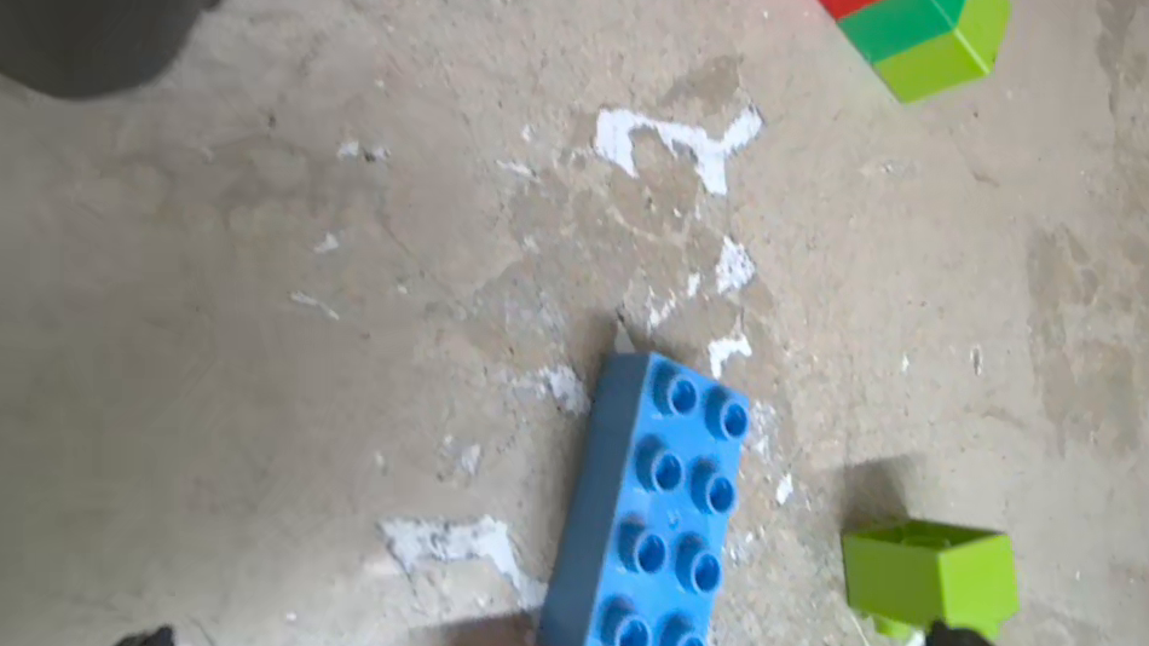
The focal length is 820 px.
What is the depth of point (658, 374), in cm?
18.6
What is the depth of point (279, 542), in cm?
15.7
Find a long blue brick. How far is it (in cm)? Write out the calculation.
Pixel: (650, 520)
Opposite edges: (571, 500), (726, 539)
Span in pixels = √((726 − 571)² + (539 − 500)²) = 160 px
Actual span ≈ 3.7 cm
Depth = focal length × actual span / span in pixels = 820 × 3.7 / 160 = 19.0 cm
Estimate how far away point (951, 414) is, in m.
0.27
